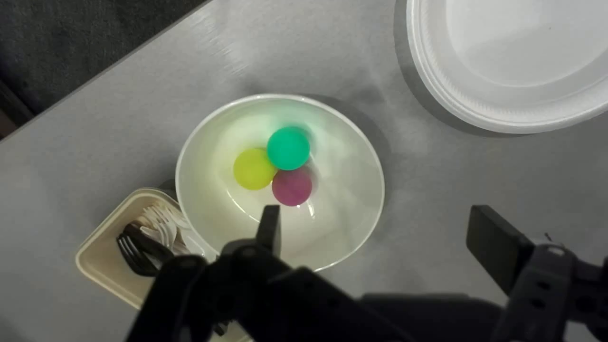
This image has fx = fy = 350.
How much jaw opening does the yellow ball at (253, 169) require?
3.6 centimetres.
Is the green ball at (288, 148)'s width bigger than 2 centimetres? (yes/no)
Yes.
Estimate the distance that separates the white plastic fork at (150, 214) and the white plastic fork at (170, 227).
2.6 centimetres.
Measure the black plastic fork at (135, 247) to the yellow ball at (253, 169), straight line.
17.9 centimetres.
